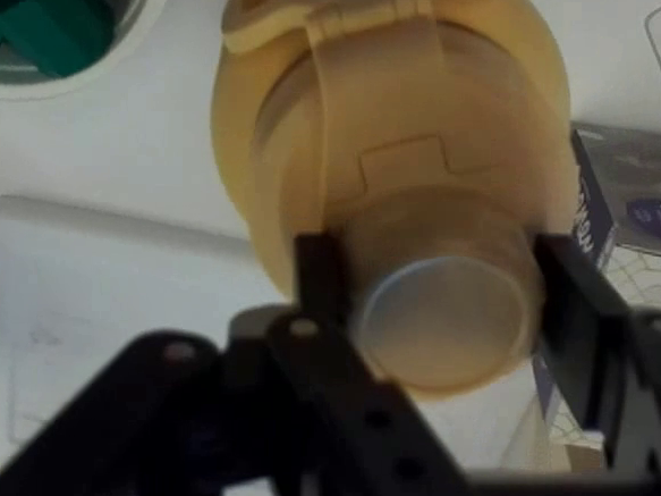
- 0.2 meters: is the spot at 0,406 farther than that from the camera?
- yes
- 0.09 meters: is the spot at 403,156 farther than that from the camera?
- yes
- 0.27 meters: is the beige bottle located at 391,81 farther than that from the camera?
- no
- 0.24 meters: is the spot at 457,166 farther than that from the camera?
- no
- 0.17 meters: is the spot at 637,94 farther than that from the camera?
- yes
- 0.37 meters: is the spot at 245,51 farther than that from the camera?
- no
